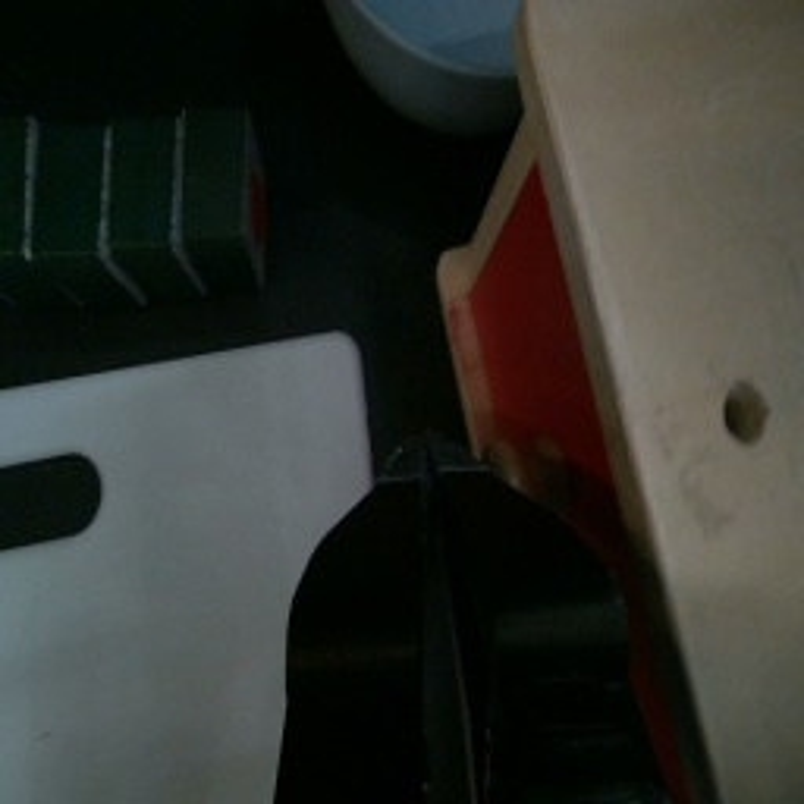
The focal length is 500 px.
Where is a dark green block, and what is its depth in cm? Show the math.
Position in the image: (221, 240)
Opposite edges: (183, 201), (252, 201)
Size in the image = 252 − 183 = 69 px
Actual size ≈ 2.2 cm
Depth = focal length × actual size ÷ size in the image = 500 × 2.2 ÷ 69 = 15.9 cm
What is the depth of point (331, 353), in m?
0.192
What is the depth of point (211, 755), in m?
0.161
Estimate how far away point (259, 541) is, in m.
0.176
